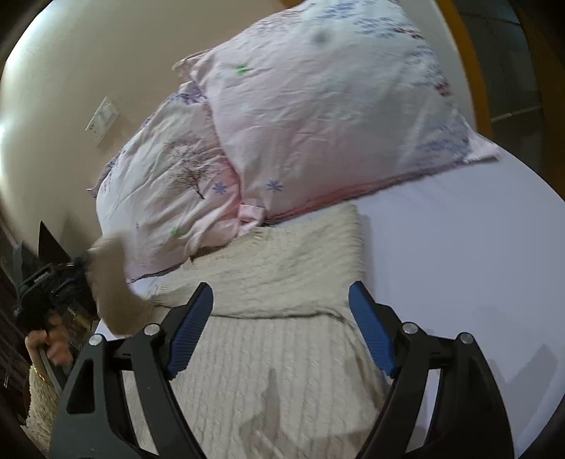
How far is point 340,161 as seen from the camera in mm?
295

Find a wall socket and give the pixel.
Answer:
(102, 120)

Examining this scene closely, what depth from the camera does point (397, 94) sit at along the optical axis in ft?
0.710

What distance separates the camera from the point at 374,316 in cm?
8.2

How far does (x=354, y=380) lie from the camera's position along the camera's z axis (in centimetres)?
14.3

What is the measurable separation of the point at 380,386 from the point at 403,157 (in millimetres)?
293

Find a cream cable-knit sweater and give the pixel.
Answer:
[283, 282]

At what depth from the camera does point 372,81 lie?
0.217 metres

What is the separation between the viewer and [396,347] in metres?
0.067

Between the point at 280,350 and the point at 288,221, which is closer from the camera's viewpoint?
the point at 280,350

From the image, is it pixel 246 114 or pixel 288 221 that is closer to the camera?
pixel 246 114

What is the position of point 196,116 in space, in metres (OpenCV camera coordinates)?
(-0.168, -0.230, 0.367)

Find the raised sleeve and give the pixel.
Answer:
(109, 279)

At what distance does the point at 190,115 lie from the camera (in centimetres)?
36.4

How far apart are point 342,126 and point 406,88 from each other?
0.369 ft

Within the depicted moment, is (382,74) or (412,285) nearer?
(412,285)

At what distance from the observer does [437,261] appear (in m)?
0.183

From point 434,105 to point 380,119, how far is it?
0.308ft

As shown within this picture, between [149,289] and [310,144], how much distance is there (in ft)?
1.647

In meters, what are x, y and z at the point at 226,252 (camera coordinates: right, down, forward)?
(-0.104, 0.039, 0.405)

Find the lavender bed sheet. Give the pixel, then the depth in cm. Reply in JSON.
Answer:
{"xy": [459, 247], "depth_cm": 17.5}
